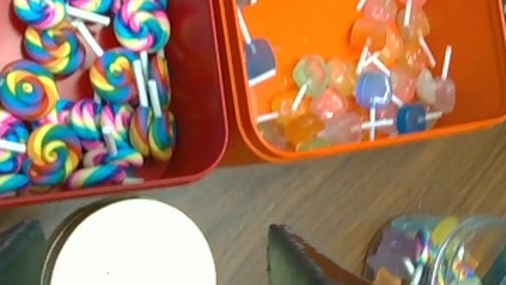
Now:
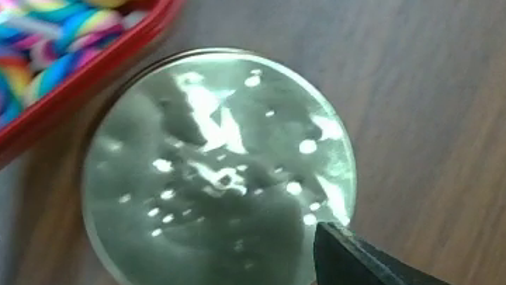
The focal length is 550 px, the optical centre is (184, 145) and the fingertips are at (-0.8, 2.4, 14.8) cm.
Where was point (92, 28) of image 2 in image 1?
[129, 159]
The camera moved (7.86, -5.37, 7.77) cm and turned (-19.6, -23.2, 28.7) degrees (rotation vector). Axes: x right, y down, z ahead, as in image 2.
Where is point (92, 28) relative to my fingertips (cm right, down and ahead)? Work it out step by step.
Same point in image 1: (129, 159)
Lens distortion: small
Corrected for the turn = (129, 159) rotated by (19.6, 23.2, -28.7) degrees = (317, -65)
Parallax in x = 317 - 92 = 225 px
Pixels from centre = 317 - 184 = 133 px
Depth = (focal length · move right - pixels from centre · move ahead) / parallax = (550 · 7.86 - 133 · 7.77) / 225 = (4323 - 1033.41) / 225 = 3289.59 / 225 = 14.6 cm
Right of the camera = (x - centre x) · depth / focal length = (92 - 184) · 14.6 / 550 = -2.4 cm
Down from the camera = (y - centre y) · depth / focal length = (28 - 145) · 14.6 / 550 = -3.1 cm
From the fingertips = (right, down, depth) - fingertips = (-2.4, -3.1, 14.6) - (-0.8, 2.4, 14.8) = (-1.6, -5.5, -0.2) cm
Is that point where the fingertips would close? no
